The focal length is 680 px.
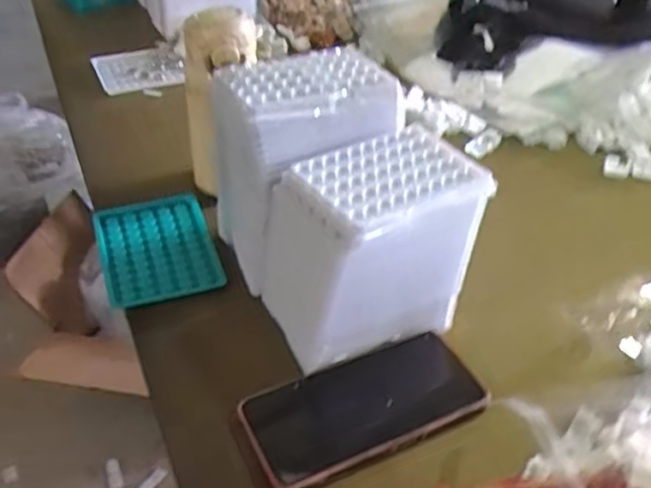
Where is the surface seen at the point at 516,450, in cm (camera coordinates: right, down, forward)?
(12.4, 13.5, 44.4)

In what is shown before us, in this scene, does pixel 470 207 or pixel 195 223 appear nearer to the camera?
pixel 470 207

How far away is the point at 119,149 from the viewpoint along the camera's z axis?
3.091ft

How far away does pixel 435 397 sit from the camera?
0.493 metres

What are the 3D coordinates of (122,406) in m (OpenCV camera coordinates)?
(-0.373, 0.299, 1.249)

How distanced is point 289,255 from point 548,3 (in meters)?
0.650

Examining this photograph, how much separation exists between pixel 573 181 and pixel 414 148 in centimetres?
30.2

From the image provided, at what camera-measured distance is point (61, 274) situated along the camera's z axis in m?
1.308

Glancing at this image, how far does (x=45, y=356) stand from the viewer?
1172mm

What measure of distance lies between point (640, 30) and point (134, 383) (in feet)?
3.037

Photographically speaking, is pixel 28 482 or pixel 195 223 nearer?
pixel 195 223

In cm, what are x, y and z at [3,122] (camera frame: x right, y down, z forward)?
(-81.4, -30.7, 171.5)

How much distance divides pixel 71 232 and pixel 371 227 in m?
1.028

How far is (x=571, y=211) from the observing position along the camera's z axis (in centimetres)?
74.2

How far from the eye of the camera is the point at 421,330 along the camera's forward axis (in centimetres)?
52.4

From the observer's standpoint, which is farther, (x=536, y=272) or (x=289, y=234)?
(x=536, y=272)

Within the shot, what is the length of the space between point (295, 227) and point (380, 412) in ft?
0.481

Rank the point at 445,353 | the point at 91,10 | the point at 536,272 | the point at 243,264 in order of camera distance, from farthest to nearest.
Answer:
the point at 91,10 > the point at 536,272 > the point at 243,264 > the point at 445,353

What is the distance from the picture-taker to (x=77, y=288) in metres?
1.254

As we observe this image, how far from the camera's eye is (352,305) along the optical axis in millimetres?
472

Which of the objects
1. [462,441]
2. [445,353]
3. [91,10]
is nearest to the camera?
[462,441]

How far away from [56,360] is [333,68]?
0.869 metres

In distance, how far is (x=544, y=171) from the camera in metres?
0.737
